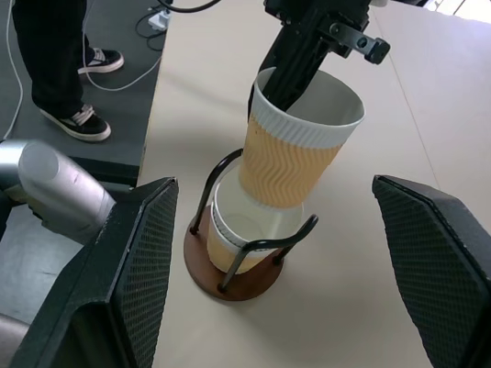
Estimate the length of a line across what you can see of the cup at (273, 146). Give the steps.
True size: about 9.8 cm
Edge pixels: (244, 188), (327, 73)
Size in pixels = sqrt((327 - 244)^2 + (188 - 73)^2) = 142 px
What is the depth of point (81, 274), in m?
0.06
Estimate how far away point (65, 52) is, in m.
1.01
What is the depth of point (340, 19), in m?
0.20
